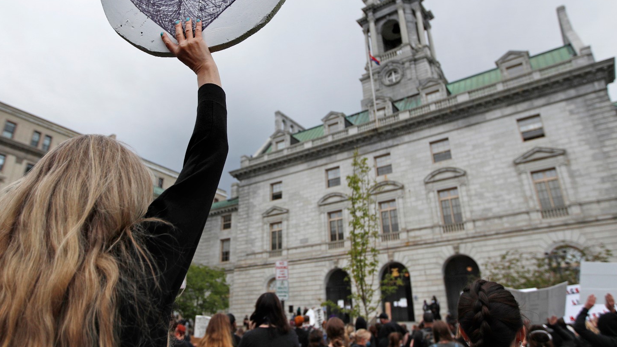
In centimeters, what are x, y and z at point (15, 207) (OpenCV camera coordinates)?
(-95, 11, 129)

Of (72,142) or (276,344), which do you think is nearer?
(72,142)

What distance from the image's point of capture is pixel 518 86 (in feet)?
87.9

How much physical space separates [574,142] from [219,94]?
92.4 ft

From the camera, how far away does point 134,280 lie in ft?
3.88

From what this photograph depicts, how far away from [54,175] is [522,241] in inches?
1057

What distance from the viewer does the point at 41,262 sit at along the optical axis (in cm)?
113

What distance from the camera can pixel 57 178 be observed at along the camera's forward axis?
1.30m

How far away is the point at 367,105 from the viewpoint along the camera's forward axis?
3837 centimetres

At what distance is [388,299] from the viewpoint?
29.1 meters

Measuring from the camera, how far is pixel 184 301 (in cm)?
3389

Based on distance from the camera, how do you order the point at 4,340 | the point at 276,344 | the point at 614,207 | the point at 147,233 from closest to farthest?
the point at 4,340 < the point at 147,233 < the point at 276,344 < the point at 614,207

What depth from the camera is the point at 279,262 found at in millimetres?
14698

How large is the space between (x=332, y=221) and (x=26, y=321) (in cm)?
3120

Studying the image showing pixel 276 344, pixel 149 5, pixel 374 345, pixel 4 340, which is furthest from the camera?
pixel 374 345

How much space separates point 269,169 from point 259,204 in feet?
10.7

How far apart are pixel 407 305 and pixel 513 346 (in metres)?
27.1

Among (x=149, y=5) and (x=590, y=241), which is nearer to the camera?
(x=149, y=5)

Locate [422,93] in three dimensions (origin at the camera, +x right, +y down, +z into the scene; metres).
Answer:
(8.77, -6.24, 31.72)

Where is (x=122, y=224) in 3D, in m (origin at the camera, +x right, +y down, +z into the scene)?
(-0.59, 0.16, 1.28)

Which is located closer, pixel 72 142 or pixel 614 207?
pixel 72 142

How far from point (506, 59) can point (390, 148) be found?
10232 millimetres

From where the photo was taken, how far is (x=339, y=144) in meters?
33.1
